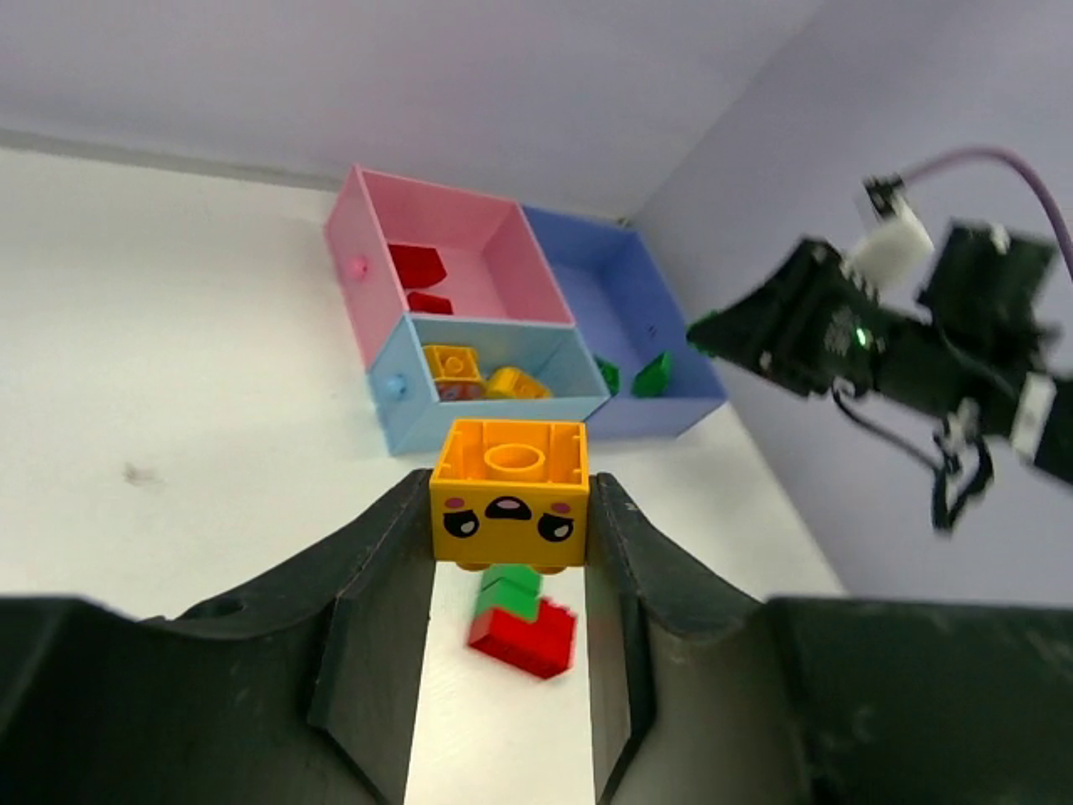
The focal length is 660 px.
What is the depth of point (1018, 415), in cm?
34.1
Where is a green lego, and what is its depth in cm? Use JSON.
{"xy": [649, 384], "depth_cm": 65.7}
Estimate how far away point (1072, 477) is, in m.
0.332
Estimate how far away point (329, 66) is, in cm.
53.3
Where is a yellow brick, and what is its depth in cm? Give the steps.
Pixel: (508, 487)
Edges: (431, 493), (587, 497)
Apparent size = sqrt((587 - 431)**2 + (497 - 493)**2) = 156 px
Real size ~ 3.1 cm
Distance from the camera = focal length * real size / apparent size = 660 * 3.1 / 156 = 13.1 cm
